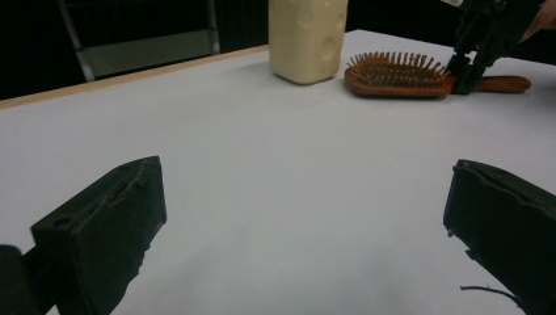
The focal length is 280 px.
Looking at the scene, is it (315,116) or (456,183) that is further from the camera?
(315,116)

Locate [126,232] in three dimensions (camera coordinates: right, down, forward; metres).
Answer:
(-0.037, 0.019, 0.070)

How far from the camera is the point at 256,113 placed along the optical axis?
0.32m

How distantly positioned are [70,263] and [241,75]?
1.281 ft

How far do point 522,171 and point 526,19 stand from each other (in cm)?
17.4

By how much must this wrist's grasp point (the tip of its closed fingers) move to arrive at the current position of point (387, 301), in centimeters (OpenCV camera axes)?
(4.6, 6.7, 3.1)

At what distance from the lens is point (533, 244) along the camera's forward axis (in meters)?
0.07

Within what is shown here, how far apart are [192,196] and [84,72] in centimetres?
161.9

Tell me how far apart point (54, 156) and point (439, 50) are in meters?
0.63

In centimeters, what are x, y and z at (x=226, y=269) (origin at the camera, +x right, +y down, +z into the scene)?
(-2.8, 6.2, 15.7)

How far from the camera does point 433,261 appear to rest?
0.16 metres

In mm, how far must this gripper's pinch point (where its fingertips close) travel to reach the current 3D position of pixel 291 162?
129

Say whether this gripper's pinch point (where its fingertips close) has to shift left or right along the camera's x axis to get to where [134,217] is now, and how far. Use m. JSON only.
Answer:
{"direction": "left", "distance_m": 0.048}

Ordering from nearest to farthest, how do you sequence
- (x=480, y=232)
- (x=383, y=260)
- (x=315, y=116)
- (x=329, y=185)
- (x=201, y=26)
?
1. (x=480, y=232)
2. (x=383, y=260)
3. (x=329, y=185)
4. (x=315, y=116)
5. (x=201, y=26)

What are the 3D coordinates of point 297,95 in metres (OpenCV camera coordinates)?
(0.026, -0.078, 0.359)

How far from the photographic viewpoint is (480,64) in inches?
13.19

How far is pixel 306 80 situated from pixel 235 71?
0.393 feet

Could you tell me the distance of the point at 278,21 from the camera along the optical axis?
0.36m

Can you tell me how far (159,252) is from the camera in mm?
166

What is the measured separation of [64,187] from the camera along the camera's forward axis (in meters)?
0.21

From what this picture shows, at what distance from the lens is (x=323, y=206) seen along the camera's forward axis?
0.20 metres

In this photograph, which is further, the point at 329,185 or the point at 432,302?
the point at 329,185

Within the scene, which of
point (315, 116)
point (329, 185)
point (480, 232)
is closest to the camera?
point (480, 232)

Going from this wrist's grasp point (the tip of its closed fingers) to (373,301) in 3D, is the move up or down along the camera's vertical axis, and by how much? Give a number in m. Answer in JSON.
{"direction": "down", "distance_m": 0.067}

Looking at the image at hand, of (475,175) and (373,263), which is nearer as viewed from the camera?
(475,175)

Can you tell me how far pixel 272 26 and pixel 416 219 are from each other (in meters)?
0.30

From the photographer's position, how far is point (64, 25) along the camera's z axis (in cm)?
132.1
